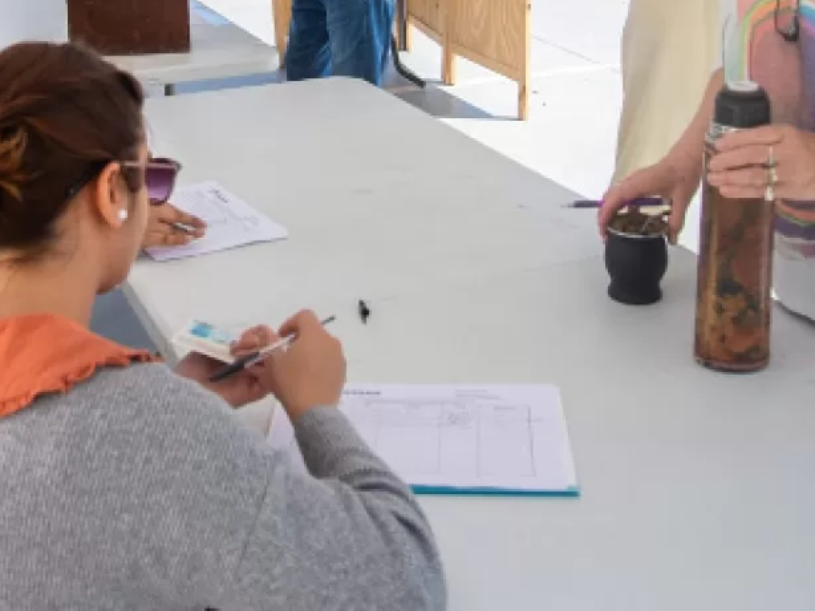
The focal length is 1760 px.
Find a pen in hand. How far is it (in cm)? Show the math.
Pixel: (258, 355)
Opposite edges: (209, 379), (335, 316)
Span in pixels = √((335 − 209)² + (379 − 316)²) = 141 px
True span ≈ 13.0 cm
Distance = focal length × true span ÷ span in pixels = 1760 × 13.0 ÷ 141 = 162.3 cm
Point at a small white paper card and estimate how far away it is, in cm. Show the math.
Pixel: (218, 222)
Opposite edges: (149, 249), (284, 227)
Span in pixels = √((284 − 149)² + (249 − 227)²) = 137 px
True span ≈ 17.8 cm
Distance = focal length × true span ÷ span in pixels = 1760 × 17.8 ÷ 137 = 228.7 cm
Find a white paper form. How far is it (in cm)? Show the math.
Pixel: (459, 436)
Opposite edges: (271, 417), (571, 452)
Span in pixels = √((571 − 271)² + (452 − 417)²) = 302 px
True span ≈ 28.7 cm
Distance = focal length × true span ÷ span in pixels = 1760 × 28.7 ÷ 302 = 167.3 cm
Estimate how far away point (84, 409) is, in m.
1.282
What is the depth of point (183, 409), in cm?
129.7
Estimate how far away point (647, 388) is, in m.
1.744
